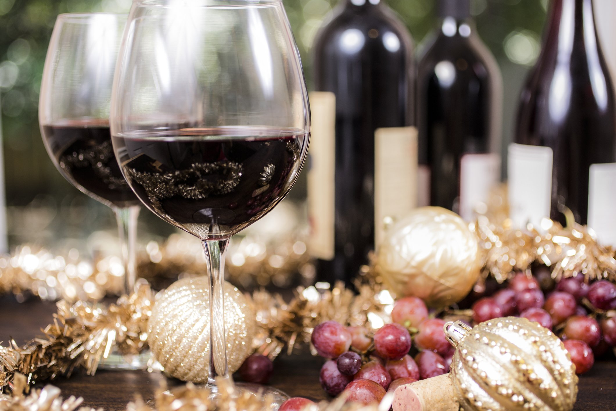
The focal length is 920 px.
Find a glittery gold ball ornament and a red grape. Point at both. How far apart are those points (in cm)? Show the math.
Glittery gold ball ornament: at (193, 329), depth ≈ 51.5 cm
Red grape: at (364, 392), depth ≈ 47.1 cm
Gap across the image ≈ 9.7 cm
Depth gap = 51.5 − 47.1 = 4.4 cm
Straight-line distance = √(gap across the image² + depth gap²) = √(9.7² + 4.4²) = 10.7 cm
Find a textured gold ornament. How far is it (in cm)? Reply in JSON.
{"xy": [430, 256], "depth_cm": 56.6}
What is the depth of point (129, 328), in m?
0.553
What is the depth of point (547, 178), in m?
0.686
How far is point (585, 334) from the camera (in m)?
0.536
